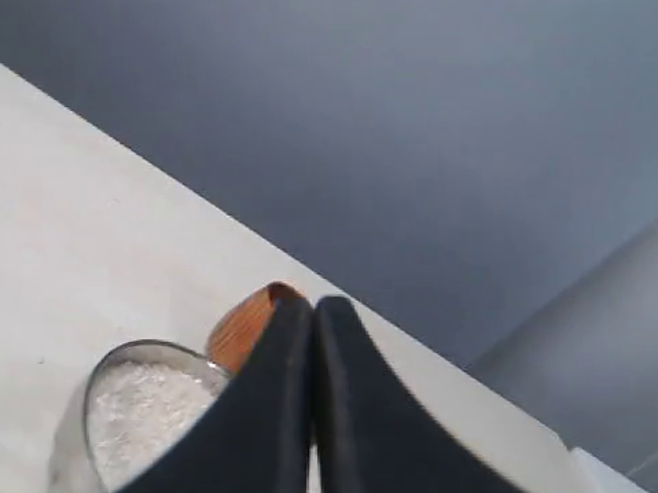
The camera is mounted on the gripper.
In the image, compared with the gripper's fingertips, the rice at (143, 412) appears lower.
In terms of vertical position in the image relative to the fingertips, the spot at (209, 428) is further down.
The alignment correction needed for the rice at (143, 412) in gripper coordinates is 3in left and 7in down.
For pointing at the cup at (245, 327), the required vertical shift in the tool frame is down.
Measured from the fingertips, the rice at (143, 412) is 11in away.
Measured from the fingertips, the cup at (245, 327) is 15in away.
